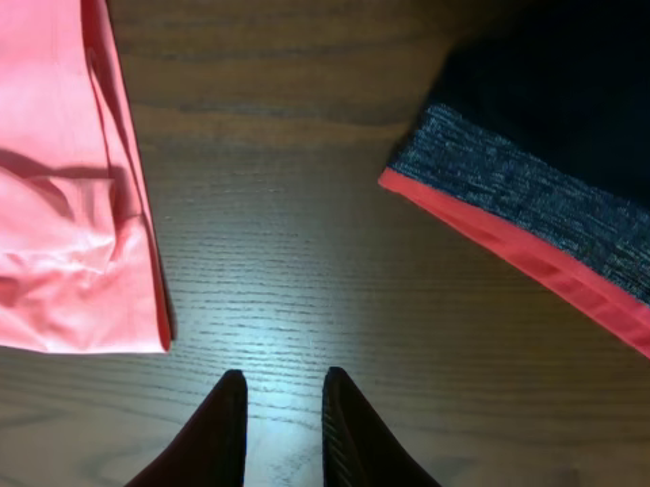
(1) right shift needed to reach the hemmed pink cloth at (x=605, y=303)?
Solution: Yes.
(2) What horizontal-and-vertical displacement aligns the gripper with the dark garment at (x=593, y=85)? Answer in cm. A rough figure will do.
Solution: Move 12 centimeters right and 6 centimeters up.
(3) How deep is the dark garment at (x=593, y=85) relative to the fingertips, in the gripper's pointing direction? Answer in cm. A rough figure will do.
Solution: Around 12 centimeters forward.
